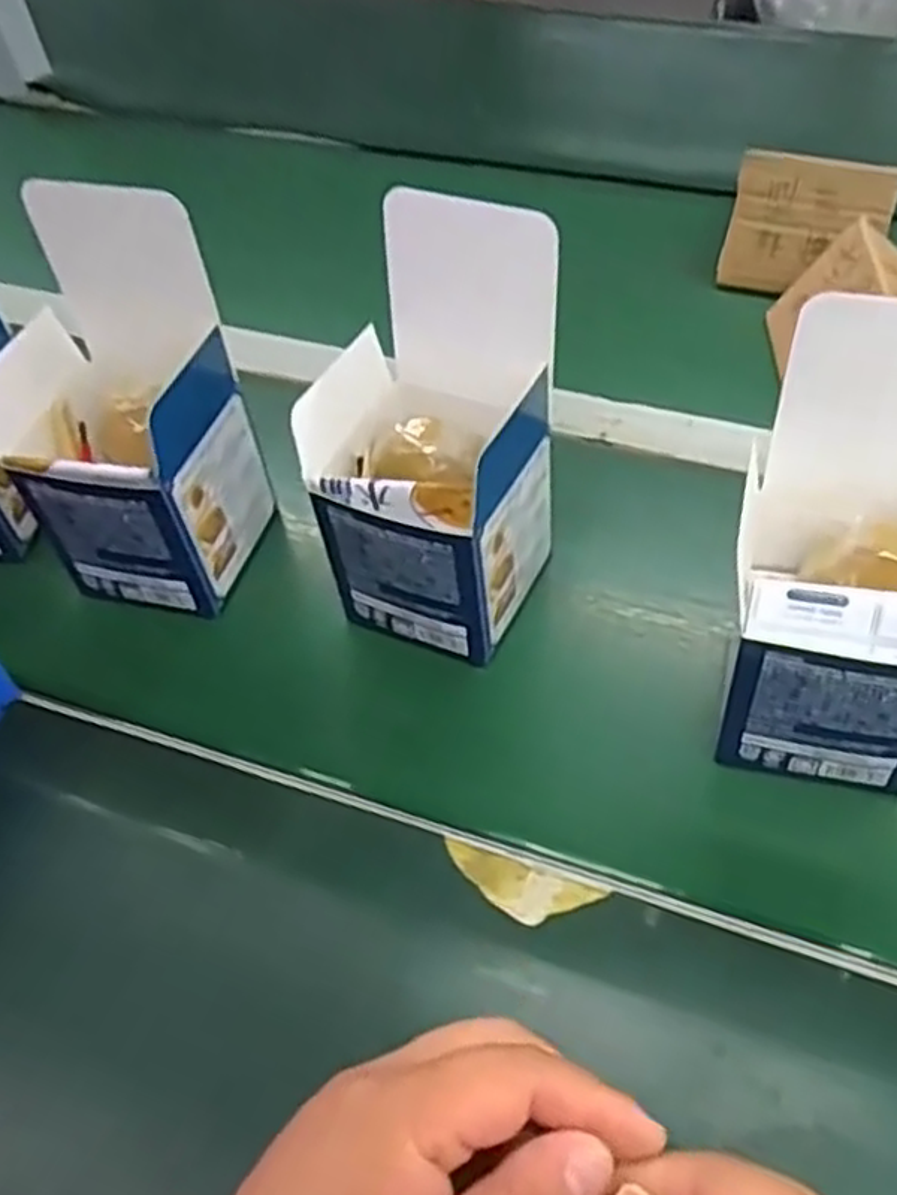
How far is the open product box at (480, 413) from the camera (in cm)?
42.9
